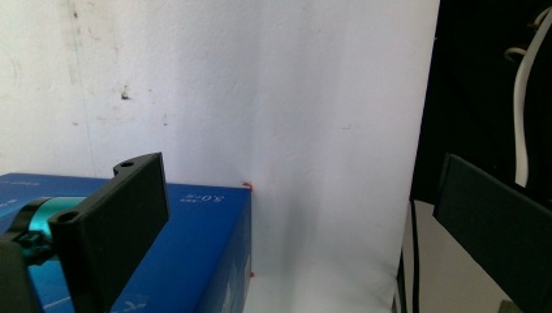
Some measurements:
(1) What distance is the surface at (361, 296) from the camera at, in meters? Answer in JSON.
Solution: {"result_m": 0.279}
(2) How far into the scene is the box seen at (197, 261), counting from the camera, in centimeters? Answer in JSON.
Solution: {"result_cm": 15.5}
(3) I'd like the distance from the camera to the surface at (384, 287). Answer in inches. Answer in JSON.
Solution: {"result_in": 10.8}
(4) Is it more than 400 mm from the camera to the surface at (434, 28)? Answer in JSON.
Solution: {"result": false}
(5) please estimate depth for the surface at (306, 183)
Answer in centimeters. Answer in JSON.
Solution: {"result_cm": 25.6}
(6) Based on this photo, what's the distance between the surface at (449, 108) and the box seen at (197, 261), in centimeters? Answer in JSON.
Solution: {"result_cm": 31.6}
